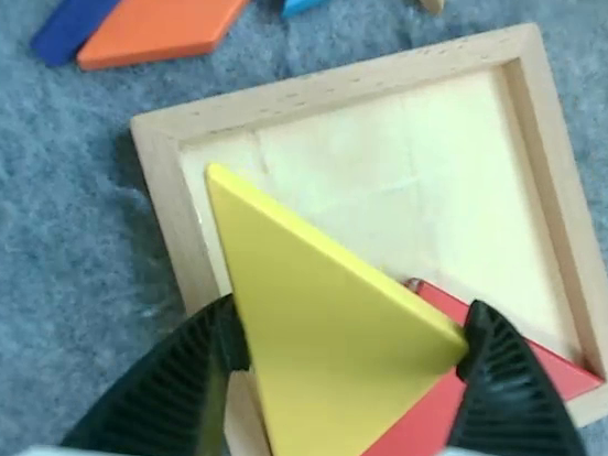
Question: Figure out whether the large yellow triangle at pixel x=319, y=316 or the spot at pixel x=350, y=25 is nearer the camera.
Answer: large yellow triangle at pixel x=319, y=316

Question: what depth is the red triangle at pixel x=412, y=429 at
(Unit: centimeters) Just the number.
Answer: 13.6

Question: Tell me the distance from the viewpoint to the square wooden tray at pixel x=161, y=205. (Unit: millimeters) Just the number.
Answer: 126

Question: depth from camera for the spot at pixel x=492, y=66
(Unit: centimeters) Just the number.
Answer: 15.2

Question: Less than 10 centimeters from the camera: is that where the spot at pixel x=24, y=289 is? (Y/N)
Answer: N

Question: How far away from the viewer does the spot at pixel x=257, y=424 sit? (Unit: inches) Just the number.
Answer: 5.2

